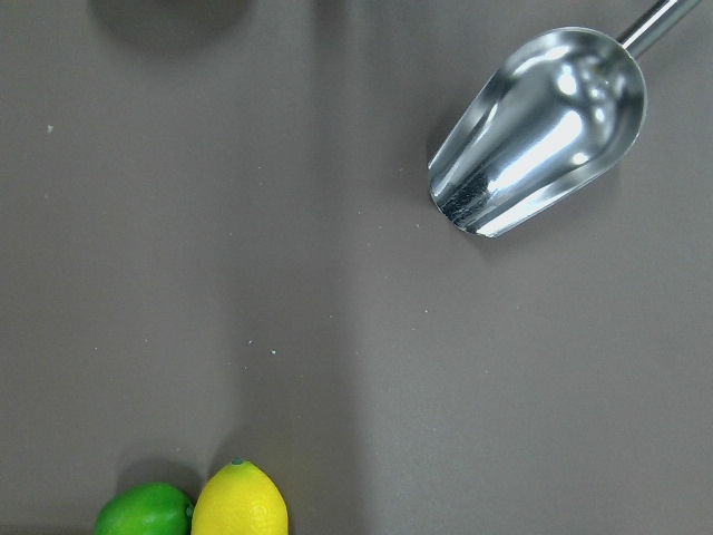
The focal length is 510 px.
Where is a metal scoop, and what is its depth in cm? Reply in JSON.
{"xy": [536, 134], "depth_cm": 34.3}
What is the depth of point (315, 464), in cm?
38.5
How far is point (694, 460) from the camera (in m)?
0.358
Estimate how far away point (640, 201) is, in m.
0.359
